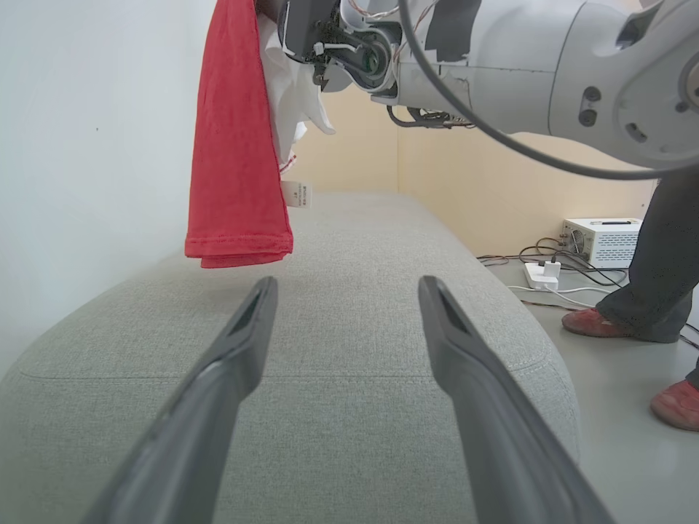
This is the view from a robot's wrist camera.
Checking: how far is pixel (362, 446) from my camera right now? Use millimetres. 235 millimetres.
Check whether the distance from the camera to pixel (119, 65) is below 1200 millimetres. Yes.
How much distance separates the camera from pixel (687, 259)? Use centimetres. It's about 78.7 centimetres away.
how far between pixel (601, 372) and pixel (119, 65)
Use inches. 47.0 inches or so.
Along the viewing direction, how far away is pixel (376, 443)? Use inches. Pixel (376, 443) sits about 9.3 inches away.
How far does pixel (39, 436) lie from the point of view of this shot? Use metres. The camera is 0.271 metres from pixel (39, 436).
